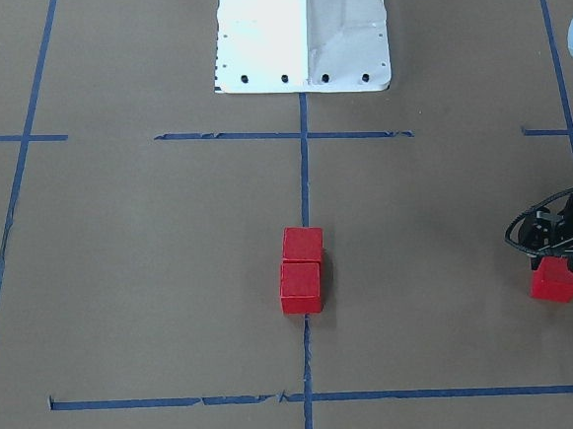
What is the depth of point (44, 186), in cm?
94.5
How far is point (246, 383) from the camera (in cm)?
83.8
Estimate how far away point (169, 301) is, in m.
0.882
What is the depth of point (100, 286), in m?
0.885
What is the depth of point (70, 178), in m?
0.951
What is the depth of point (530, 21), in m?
1.116
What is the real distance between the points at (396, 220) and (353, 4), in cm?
35.9
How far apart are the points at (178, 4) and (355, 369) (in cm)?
67.7
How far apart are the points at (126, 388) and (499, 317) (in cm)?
47.9
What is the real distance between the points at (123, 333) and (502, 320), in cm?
48.5
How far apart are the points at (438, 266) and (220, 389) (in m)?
0.329
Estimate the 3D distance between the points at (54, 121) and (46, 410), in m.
0.434
